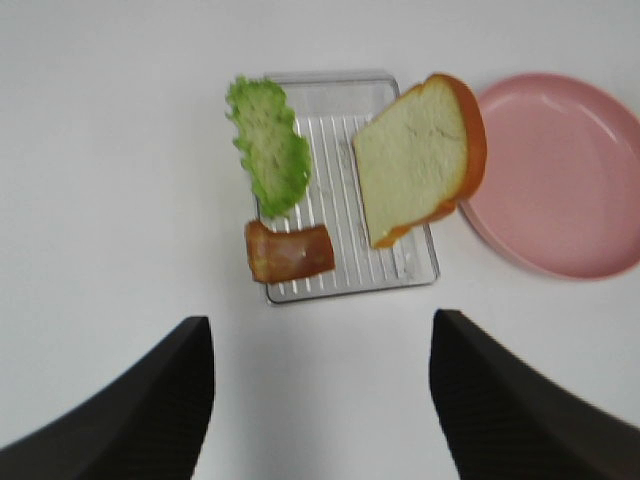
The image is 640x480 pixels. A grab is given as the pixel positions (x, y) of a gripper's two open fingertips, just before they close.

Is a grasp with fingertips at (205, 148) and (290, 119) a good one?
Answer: Yes

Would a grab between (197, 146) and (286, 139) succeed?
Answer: Yes

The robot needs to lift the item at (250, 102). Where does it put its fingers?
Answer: [[209, 166], [318, 171]]

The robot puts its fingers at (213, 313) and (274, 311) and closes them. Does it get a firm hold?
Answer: No

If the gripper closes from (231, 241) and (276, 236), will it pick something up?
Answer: Yes

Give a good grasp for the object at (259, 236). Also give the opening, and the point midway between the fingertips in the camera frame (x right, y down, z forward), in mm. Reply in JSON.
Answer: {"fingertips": [[229, 259], [282, 255]], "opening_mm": 39, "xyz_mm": [-46, 29, 362]}

